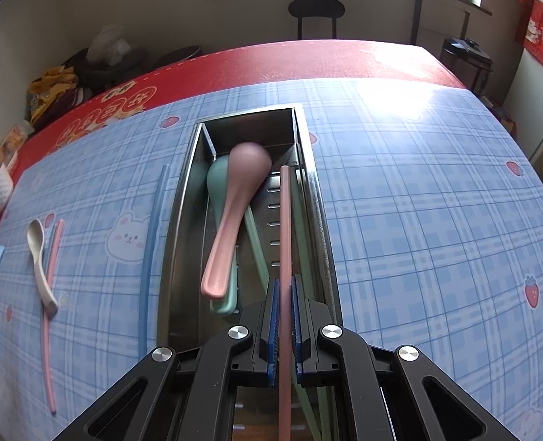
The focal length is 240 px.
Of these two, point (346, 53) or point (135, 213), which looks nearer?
point (135, 213)

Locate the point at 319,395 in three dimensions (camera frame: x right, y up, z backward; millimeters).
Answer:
(27, -101, -112)

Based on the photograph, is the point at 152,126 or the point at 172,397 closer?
the point at 172,397

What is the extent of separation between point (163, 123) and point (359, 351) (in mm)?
328

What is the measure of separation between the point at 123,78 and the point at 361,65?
1121 millimetres

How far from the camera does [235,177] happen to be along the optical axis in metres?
0.180

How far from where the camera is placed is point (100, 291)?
169 mm

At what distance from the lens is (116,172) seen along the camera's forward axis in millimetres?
249

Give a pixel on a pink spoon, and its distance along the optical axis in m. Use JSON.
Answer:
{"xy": [229, 218], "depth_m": 0.171}

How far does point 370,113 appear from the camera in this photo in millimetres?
240

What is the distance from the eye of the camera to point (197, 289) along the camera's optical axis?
15.6cm

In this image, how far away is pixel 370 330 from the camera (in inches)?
5.19

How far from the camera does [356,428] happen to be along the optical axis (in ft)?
0.120

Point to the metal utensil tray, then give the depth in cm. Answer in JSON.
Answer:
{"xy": [194, 186], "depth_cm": 17.5}

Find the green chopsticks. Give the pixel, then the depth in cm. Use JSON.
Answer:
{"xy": [255, 246], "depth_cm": 16.8}

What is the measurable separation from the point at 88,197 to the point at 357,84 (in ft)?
1.229

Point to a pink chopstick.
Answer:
(285, 218)

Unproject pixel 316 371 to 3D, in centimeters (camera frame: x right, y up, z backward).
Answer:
(1.3, -4.5, -6.2)

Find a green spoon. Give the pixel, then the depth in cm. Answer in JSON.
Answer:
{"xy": [214, 178], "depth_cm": 18.9}

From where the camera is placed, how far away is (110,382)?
127 mm

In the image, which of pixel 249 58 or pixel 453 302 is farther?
pixel 249 58

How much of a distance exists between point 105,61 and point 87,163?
0.888 metres
